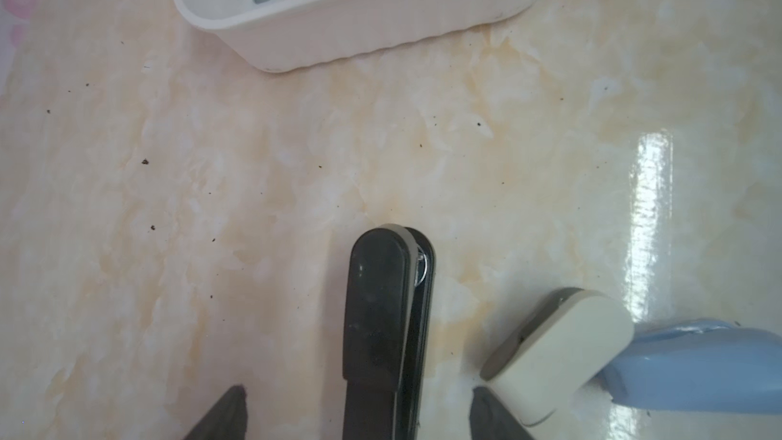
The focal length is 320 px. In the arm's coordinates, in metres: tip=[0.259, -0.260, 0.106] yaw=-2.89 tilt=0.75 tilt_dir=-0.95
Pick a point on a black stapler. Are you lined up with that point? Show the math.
Black stapler: pixel (381, 331)
Spot straight below the gripper: (387, 371)
Gap right in the picture ≈ -0.002 m
Gap up in the picture ≈ 0.016 m
Picture right, in the arm's axes = (cos(yaw), sin(yaw)) = (cos(-2.89), sin(-2.89)) = (-0.969, -0.249)
Picture up, in the arm's axes = (-sin(yaw), cos(yaw)) = (0.249, -0.969)
Move = gap right · picture right + gap up · picture up = -0.002 · (-0.969, -0.249) + 0.016 · (0.249, -0.969) = (0.006, -0.015) m
Goal = tip + move = (0.259, -0.260) + (0.006, -0.015) = (0.265, -0.275) m
Length of the move = √(0.006² + (-0.015)²) = 0.016 m
Lined up (within 0.02 m)? 0.016 < 0.02, so yes
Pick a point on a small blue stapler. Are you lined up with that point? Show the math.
Small blue stapler: pixel (705, 371)
Spot straight below the gripper: (387, 371)
Gap right in the picture ≈ 0.118 m
Gap up in the picture ≈ 0.003 m
Picture right, in the arm's axes = (cos(yaw), sin(yaw)) = (cos(-2.89), sin(-2.89)) = (-0.969, -0.249)
Picture up, in the arm's axes = (-sin(yaw), cos(yaw)) = (0.249, -0.969)
Move = gap right · picture right + gap up · picture up = 0.118 · (-0.969, -0.249) + 0.003 · (0.249, -0.969) = (-0.114, -0.032) m
Goal = tip + move = (0.259, -0.260) + (-0.114, -0.032) = (0.145, -0.292) m
Length of the move = √((-0.114)² + (-0.032)²) = 0.118 m
Lined up (within 0.02 m)? 0.118 ≥ 0.02, so no
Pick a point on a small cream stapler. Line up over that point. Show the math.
Small cream stapler: pixel (555, 356)
Spot straight below the gripper: (387, 371)
Gap right in the picture ≈ 0.067 m
Gap up in the picture ≈ 0.005 m
Picture right, in the arm's axes = (cos(yaw), sin(yaw)) = (cos(-2.89), sin(-2.89)) = (-0.969, -0.249)
Picture up, in the arm's axes = (-sin(yaw), cos(yaw)) = (0.249, -0.969)
Move = gap right · picture right + gap up · picture up = 0.067 · (-0.969, -0.249) + 0.005 · (0.249, -0.969) = (-0.064, -0.022) m
Goal = tip + move = (0.259, -0.260) + (-0.064, -0.022) = (0.195, -0.282) m
Length of the move = √((-0.064)² + (-0.022)²) = 0.068 m
Already lined up (within 0.02 m)? 0.068 ≥ 0.02, so no
